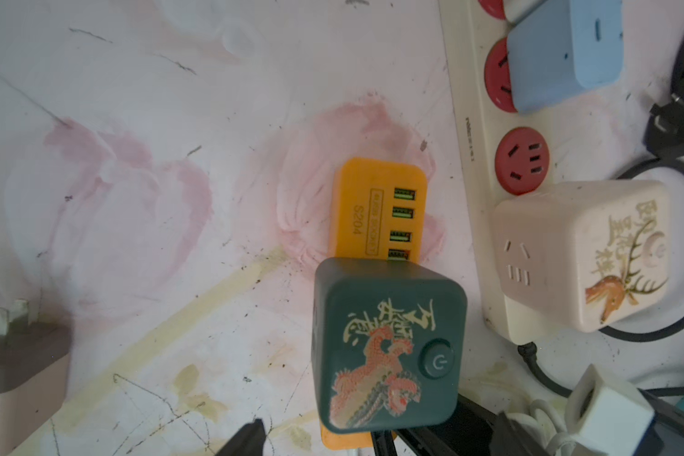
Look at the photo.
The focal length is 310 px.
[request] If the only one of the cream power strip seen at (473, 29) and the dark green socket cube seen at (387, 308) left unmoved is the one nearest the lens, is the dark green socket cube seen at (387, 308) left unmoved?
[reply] yes
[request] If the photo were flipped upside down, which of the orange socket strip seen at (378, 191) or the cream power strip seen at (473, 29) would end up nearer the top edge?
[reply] the orange socket strip
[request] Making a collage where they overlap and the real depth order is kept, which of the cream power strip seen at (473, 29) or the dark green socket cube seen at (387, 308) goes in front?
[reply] the dark green socket cube
